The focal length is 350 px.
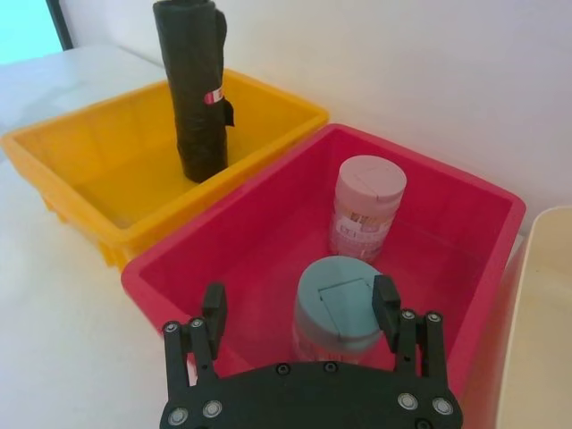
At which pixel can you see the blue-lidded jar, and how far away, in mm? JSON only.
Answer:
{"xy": [337, 304], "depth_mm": 175}

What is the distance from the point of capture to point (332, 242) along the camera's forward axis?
297 millimetres

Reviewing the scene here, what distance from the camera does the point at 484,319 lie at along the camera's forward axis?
19.0 cm

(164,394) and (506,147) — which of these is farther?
(506,147)

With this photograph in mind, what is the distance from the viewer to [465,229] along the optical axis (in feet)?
0.989

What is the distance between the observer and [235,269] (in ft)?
0.948

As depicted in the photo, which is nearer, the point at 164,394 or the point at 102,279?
the point at 164,394

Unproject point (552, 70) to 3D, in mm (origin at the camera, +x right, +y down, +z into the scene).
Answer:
(208, -112, 269)

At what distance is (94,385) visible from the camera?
0.736 feet

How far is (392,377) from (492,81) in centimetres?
28.9

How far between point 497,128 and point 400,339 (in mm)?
261

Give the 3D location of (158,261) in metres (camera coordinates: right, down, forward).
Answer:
(-0.075, 0.028, 0.211)

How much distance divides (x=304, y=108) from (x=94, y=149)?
0.701ft

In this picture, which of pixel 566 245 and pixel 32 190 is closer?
pixel 566 245

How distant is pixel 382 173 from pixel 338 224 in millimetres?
52

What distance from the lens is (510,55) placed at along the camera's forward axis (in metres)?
0.280

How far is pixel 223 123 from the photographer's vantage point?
337 millimetres

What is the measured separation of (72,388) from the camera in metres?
0.223
